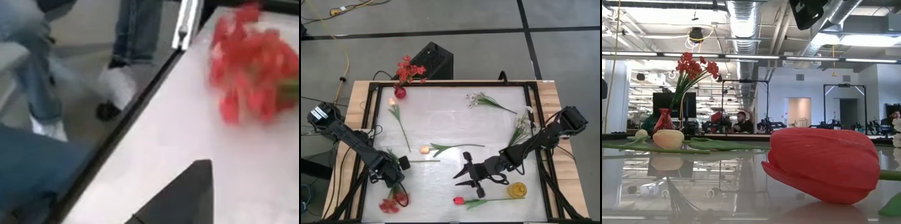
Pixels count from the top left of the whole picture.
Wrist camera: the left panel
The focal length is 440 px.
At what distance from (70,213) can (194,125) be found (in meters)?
0.129

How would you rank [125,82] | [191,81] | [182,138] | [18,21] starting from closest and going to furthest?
[182,138]
[191,81]
[18,21]
[125,82]

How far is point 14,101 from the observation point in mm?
1736

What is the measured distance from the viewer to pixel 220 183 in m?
0.335

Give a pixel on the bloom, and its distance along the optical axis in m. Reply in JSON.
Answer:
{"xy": [254, 74], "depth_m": 0.399}

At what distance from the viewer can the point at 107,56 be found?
72.93 inches

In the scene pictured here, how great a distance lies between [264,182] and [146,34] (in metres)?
1.388

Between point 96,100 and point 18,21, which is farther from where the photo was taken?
point 96,100

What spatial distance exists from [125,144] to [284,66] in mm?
160

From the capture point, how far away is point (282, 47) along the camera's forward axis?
40.7 centimetres

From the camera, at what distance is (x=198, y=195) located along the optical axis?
0.082 m

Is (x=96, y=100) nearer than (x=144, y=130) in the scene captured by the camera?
No

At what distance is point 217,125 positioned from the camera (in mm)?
387

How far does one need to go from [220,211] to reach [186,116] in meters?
0.110

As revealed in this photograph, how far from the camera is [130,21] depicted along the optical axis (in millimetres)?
1656

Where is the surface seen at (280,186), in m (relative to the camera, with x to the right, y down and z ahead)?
(0.099, 0.056, 0.324)

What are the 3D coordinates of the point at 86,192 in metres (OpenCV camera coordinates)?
(-0.046, 0.061, 0.348)

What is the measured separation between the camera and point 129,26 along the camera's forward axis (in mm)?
1677
